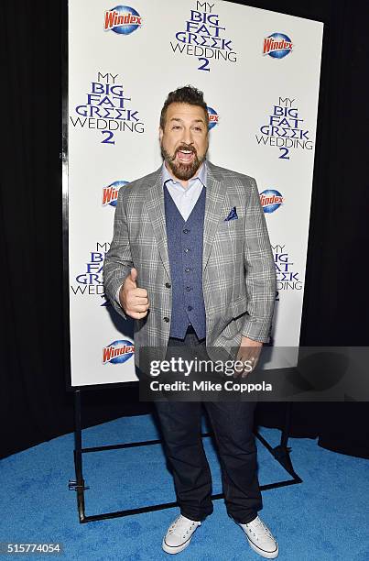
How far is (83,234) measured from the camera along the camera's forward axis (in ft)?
7.92

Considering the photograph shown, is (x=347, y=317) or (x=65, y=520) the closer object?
(x=65, y=520)

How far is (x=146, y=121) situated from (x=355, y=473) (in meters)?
2.39

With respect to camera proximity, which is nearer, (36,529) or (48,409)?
(36,529)

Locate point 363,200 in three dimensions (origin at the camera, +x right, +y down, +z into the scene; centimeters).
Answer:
(117, -52, 307)

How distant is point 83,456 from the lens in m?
3.04

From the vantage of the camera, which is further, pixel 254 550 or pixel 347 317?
pixel 347 317

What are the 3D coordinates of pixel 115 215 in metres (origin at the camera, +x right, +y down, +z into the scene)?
(-0.32, -0.31, 2.23)

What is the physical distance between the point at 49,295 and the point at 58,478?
1.12m

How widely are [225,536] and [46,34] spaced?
292 centimetres

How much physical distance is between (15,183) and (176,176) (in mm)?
1230

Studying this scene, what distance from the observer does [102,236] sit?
96.8 inches

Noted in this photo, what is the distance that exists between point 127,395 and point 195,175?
2023mm

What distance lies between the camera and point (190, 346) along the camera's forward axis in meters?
2.10

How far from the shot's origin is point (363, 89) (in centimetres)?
299

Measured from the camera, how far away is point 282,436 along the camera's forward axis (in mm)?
2994

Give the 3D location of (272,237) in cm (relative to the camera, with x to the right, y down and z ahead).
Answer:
(51, -25, 273)

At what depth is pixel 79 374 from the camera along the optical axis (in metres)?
2.55

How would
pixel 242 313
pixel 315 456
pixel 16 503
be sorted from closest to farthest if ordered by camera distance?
pixel 242 313
pixel 16 503
pixel 315 456

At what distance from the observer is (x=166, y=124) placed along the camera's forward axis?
6.82ft

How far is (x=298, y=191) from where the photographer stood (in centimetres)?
271

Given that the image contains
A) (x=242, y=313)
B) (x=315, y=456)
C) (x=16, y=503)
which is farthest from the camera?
(x=315, y=456)

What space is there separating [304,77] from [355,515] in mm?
2385
